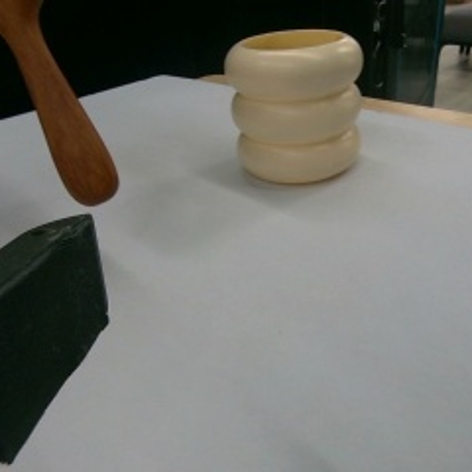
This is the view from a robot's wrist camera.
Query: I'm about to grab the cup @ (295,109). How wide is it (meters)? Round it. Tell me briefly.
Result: Edge to edge, the cup @ (295,109) spans 0.10 m.
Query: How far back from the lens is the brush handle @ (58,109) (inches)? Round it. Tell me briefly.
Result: Along the camera's viewing axis, the brush handle @ (58,109) is 9 in out.
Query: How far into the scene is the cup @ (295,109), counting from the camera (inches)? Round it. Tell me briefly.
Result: From the lens, the cup @ (295,109) is about 12 in away.
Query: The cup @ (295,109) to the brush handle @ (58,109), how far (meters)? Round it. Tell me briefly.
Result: Between the cup @ (295,109) and the brush handle @ (58,109), the distance is 0.15 m.
